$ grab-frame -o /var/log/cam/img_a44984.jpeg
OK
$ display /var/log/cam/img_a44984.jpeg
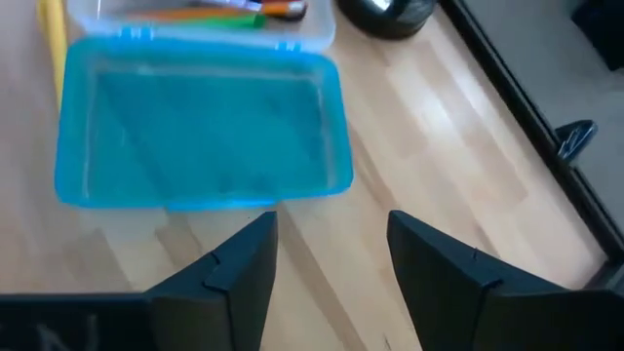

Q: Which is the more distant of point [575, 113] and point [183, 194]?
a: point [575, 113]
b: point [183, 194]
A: a
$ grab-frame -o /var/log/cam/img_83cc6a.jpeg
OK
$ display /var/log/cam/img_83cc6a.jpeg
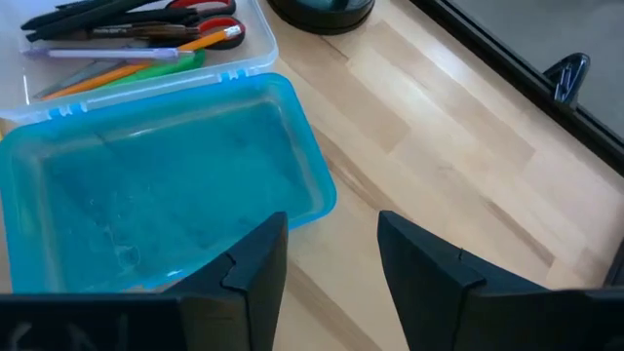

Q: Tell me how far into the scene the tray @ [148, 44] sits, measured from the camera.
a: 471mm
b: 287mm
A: b
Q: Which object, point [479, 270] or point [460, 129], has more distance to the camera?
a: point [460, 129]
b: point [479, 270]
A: a
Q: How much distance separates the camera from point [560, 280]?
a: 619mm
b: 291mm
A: b
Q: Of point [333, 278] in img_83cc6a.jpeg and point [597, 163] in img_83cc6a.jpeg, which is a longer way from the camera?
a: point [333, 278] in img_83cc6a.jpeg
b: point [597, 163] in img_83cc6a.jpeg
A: b
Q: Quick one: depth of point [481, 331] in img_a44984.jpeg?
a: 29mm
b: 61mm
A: b
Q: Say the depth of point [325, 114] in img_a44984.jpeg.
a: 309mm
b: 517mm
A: a
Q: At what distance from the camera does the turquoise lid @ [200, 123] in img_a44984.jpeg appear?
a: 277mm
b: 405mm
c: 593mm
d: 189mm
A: a
